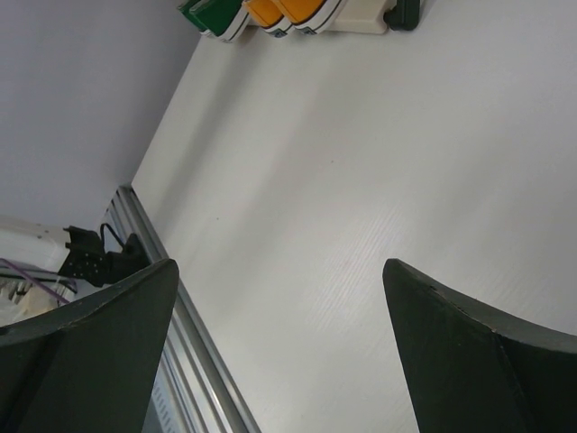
Prompt: Measure the straight-line distance from the point at <445, 254> to the point at <415, 351>.
1. 46 cm
2. 21 cm
Response: 2

Prompt: How far is the point at <287, 109> from where the picture was taken?
1. 51 cm
2. 28 cm
Response: 1

Prompt: At what distance from the camera does the point at <156, 44> appear?
1. 20 cm
2. 39 cm
3. 10 cm
4. 78 cm
Response: 4

Prompt: Depth estimate for the point at <415, 351>, please.
1. 5 cm
2. 54 cm
3. 25 cm
4. 11 cm
Response: 4

Prompt: The point at <16, 351>: more than 10 cm from the lens or not?
1. Yes
2. No
Response: 2

Prompt: I want to know how far the point at <445, 254> is from the camera.
1. 31 cm
2. 47 cm
3. 20 cm
Response: 1

Prompt: Does the point at <504, 74> appear deeper in the image than the point at <314, 73>?
1. No
2. Yes
Response: 1

